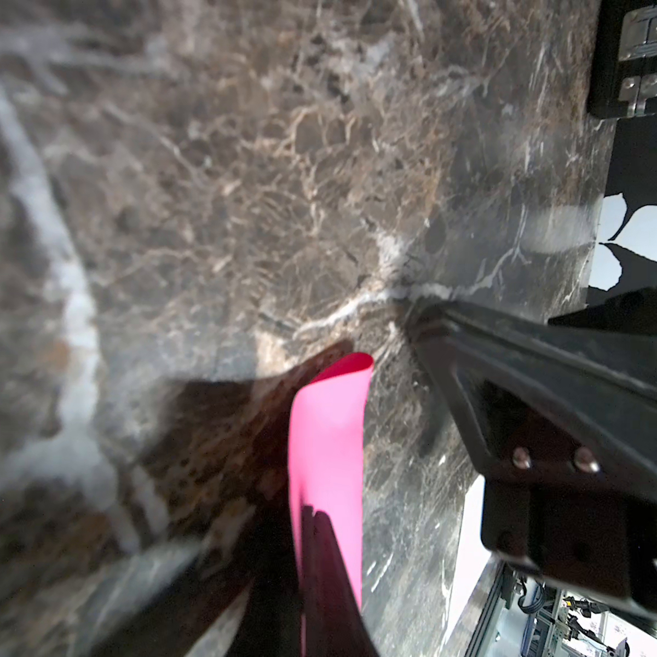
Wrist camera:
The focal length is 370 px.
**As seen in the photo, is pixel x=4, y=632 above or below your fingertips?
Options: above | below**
below

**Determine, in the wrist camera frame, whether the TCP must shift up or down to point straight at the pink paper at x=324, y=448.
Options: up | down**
up

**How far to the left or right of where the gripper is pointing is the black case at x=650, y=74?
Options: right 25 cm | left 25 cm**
right 25 cm

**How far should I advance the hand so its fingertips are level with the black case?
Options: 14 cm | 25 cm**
25 cm

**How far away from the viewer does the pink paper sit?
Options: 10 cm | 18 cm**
10 cm

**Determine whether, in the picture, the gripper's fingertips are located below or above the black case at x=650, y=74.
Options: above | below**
below

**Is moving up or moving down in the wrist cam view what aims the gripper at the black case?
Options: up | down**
up

